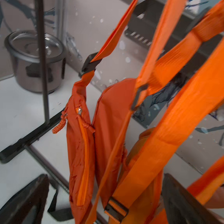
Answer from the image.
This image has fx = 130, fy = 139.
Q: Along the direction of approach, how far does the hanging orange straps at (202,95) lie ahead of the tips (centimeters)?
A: 4.8 cm.
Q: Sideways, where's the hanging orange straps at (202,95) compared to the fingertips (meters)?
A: 0.087 m right.
